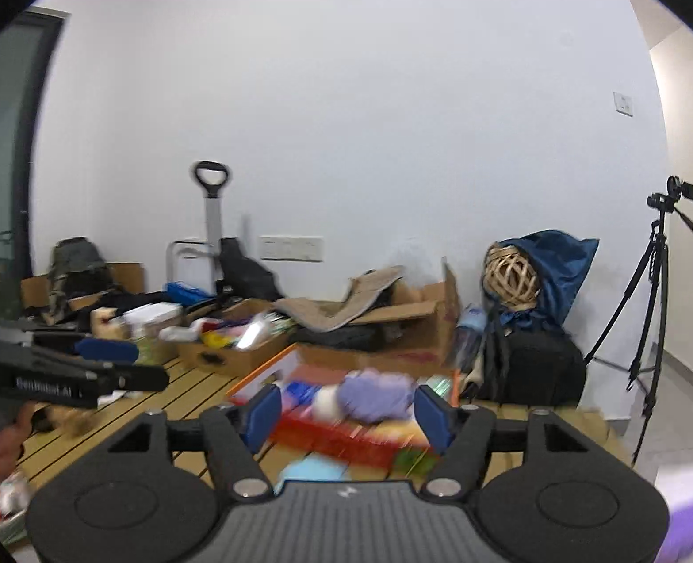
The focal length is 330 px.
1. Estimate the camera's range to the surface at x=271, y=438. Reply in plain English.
43.7cm or so.
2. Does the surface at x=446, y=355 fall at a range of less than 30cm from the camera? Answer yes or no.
no
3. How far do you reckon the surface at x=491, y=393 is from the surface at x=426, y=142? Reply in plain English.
Best guess: 83.7cm.
